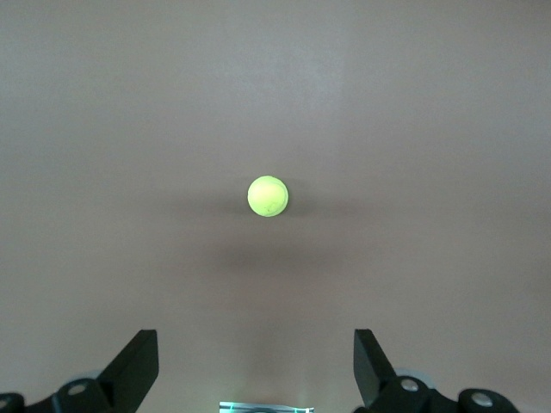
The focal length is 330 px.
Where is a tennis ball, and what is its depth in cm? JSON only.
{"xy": [269, 195], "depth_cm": 52.3}
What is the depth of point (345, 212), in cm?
58.1
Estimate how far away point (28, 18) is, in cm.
51.4
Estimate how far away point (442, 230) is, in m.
0.58
